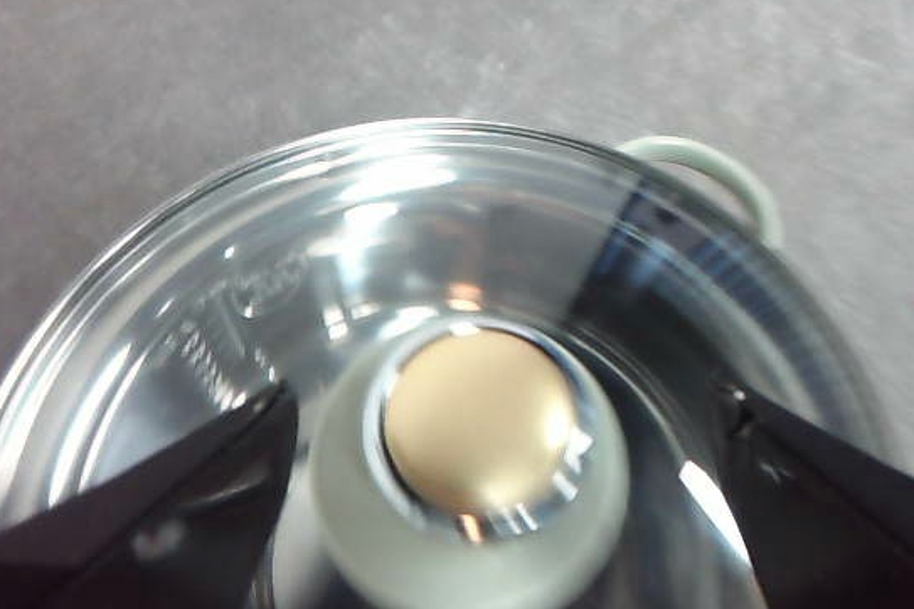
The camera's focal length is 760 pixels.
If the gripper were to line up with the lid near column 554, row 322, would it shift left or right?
right
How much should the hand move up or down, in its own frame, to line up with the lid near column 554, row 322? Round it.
6 centimeters down
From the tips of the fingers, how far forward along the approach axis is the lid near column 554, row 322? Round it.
15 centimeters
